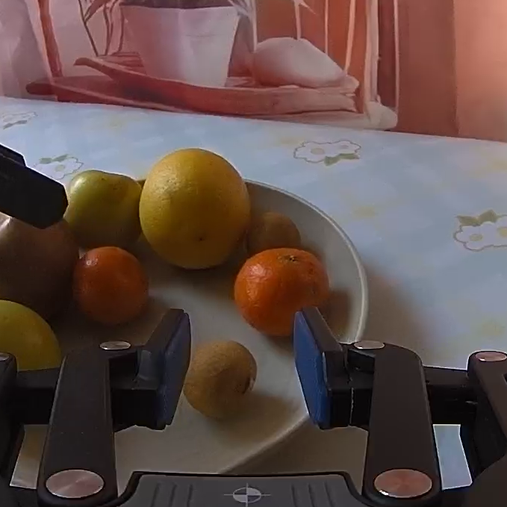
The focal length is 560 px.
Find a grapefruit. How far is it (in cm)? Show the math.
Position in the image: (196, 210)
Edge pixels: (195, 148), (195, 269)
Size in pixels = 269 - 148 = 121 px
True size ≈ 5.9 cm
Depth = focal length × true size / size in pixels = 560 × 5.9 / 121 = 27.3 cm
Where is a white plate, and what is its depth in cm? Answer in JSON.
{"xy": [352, 258], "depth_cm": 24.4}
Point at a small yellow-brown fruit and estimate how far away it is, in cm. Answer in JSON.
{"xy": [219, 378], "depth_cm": 19.6}
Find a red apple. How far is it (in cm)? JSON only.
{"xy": [5, 262], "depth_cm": 23.2}
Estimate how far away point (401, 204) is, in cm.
32.1
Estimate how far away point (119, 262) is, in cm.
25.1
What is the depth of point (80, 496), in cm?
5.5
